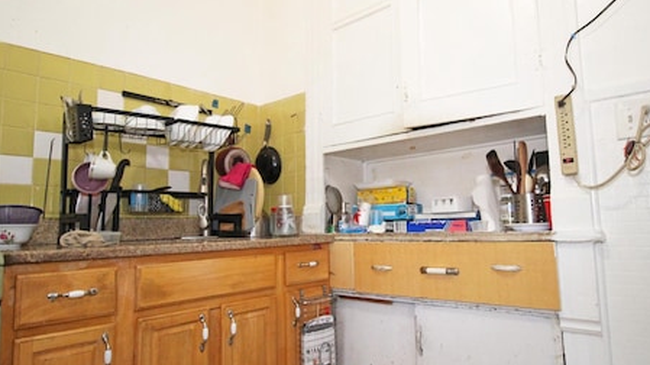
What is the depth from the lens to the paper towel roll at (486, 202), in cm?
183.4
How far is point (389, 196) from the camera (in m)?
2.15
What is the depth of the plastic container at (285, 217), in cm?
216.0
